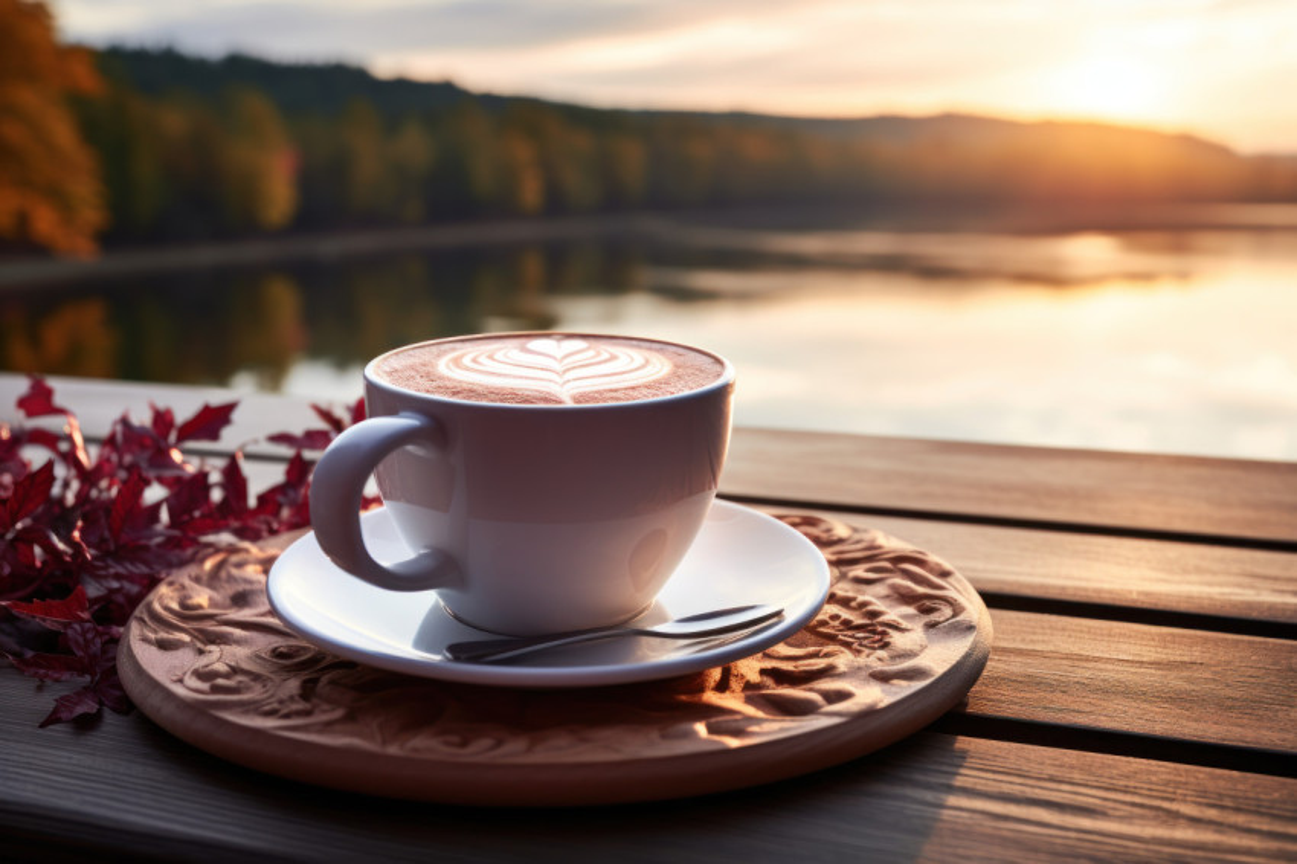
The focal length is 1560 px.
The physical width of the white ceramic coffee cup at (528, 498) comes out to 11.2 cm.
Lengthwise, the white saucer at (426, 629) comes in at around 15.7 cm.
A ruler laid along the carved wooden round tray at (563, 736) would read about 21.2 cm.
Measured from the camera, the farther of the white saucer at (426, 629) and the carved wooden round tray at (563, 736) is the white saucer.
